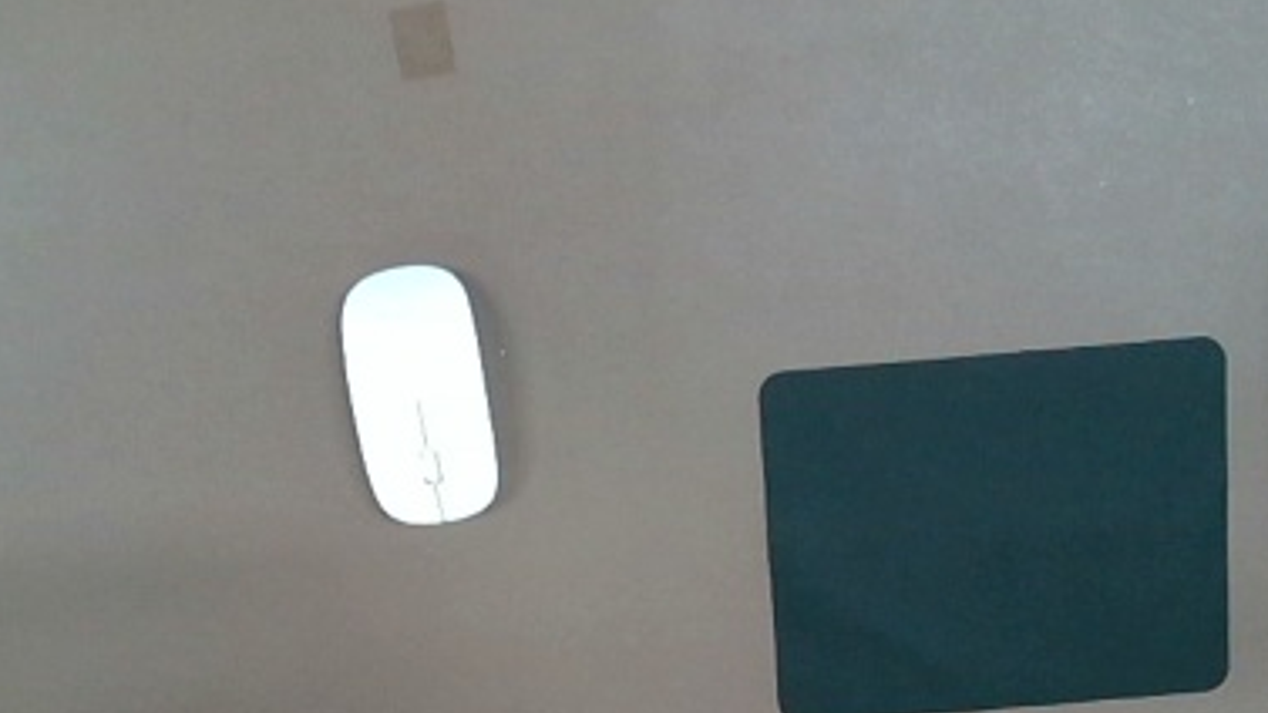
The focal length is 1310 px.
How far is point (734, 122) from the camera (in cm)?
56.1
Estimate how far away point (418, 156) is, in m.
0.56
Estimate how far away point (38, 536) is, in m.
0.59
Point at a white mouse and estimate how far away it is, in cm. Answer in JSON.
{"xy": [415, 378], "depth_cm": 56.1}
